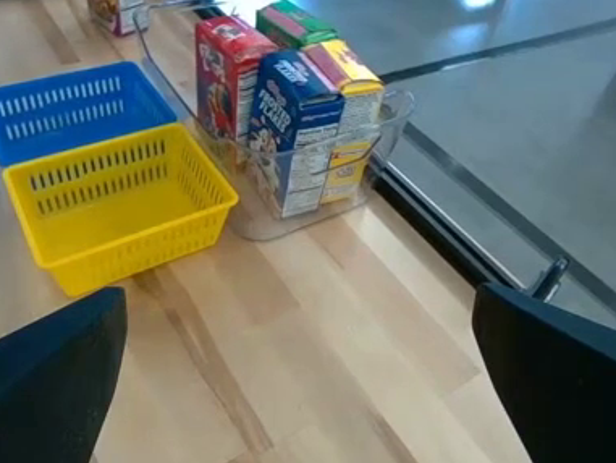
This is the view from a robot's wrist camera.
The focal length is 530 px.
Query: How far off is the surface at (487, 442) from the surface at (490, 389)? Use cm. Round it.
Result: 4 centimetres.
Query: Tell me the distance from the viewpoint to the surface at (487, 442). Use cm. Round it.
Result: 36 centimetres.
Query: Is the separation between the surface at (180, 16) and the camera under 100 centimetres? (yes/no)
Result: Yes.
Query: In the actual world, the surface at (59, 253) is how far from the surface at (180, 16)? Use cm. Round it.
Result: 44 centimetres.
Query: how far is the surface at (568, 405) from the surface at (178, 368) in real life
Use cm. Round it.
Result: 31 centimetres.
